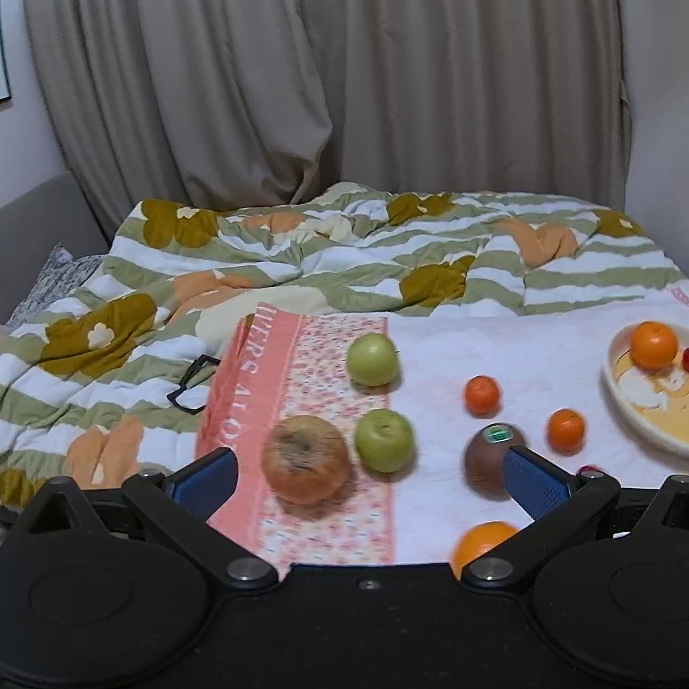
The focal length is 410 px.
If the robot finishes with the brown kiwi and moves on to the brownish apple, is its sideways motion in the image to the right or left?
Left
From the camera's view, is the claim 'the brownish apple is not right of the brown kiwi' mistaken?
No
